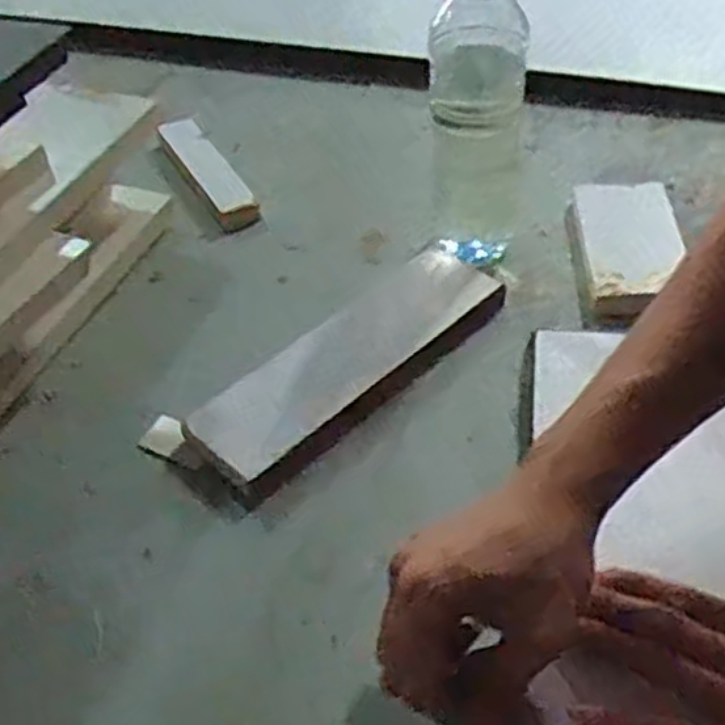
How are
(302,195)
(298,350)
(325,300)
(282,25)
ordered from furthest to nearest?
(282,25)
(302,195)
(325,300)
(298,350)

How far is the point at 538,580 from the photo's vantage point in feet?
1.23

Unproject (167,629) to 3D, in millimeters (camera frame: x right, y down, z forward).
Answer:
(-106, 145, 477)

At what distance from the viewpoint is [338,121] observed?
0.82 metres

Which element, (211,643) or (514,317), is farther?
(514,317)

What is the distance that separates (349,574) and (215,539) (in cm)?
8.1

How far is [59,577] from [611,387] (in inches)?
12.56

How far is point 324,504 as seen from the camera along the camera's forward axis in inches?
20.72

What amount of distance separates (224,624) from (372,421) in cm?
15.6

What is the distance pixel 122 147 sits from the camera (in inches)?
26.72

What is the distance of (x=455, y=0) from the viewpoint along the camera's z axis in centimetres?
55.9

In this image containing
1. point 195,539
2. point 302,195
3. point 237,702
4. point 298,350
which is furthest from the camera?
point 302,195

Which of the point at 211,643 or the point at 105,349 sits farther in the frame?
the point at 105,349

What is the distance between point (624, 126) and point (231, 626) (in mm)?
564

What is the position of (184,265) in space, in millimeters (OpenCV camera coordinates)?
(-138, -75, 683)

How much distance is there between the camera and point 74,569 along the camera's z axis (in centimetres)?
50.0

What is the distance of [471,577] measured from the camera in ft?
1.22

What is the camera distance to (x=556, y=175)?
2.454ft

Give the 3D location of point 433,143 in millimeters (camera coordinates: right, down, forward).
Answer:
(64, -199, 811)

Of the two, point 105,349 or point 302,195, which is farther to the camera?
point 302,195

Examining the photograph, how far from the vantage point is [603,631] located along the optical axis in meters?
0.42

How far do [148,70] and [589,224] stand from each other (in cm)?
47.0

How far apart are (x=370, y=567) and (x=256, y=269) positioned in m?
0.27
